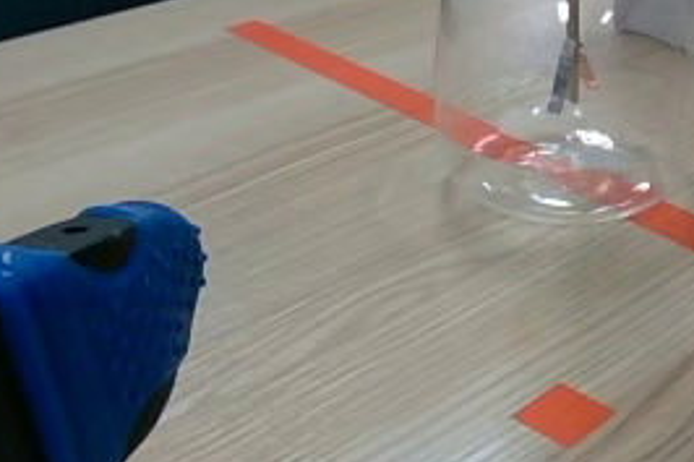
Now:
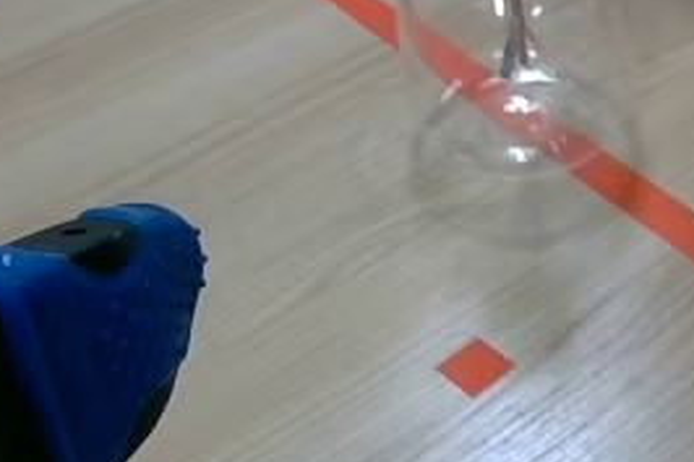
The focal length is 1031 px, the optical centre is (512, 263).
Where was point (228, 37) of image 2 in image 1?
[206, 103]
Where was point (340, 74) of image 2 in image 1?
[342, 134]
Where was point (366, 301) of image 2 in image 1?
[408, 347]
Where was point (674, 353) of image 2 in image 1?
out of view
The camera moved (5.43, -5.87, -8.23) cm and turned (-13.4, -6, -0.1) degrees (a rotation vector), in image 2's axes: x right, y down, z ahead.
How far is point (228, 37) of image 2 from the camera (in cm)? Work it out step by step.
Same point in image 1: (206, 103)
Lens distortion: small
Without the rotation = (206, 103) rotated by (13.4, 6, 0.1) degrees = (305, -151)
Shift in y = -151 − 37 = -188 px
Pixels from centre = -151 − 263 = -414 px
Depth = (focal length × move down − pixels from centre × move ahead) / shift = (1031 × (-5.87) − (-414) × (-8.23)) / (-188) = (-6051.97 − 3407.22) / (-188) = -9459.19 / (-188) = 50.3 cm
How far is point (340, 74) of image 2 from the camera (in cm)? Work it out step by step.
Same point in image 1: (342, 134)
Lens distortion: small
Without the rotation = (342, 134) rotated by (13.4, 6, 0.1) degrees = (446, -120)
Shift in y = -120 − 74 = -194 px
Pixels from centre = -120 − 263 = -383 px
Depth = (focal length × move down − pixels from centre × move ahead) / shift = (1031 × (-5.87) − (-383) × (-8.23)) / (-194) = (-6051.97 − 3152.09) / (-194) = -9204.06 / (-194) = 47.4 cm
